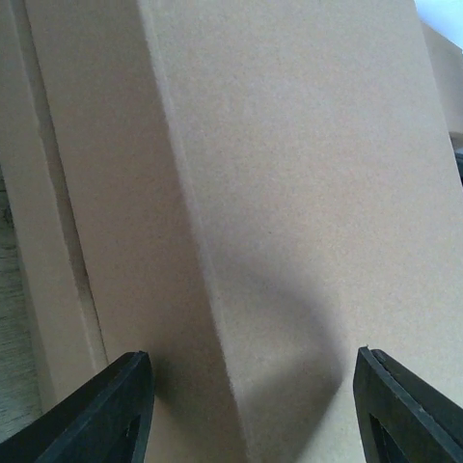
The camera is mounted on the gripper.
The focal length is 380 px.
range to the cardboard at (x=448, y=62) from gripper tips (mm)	356
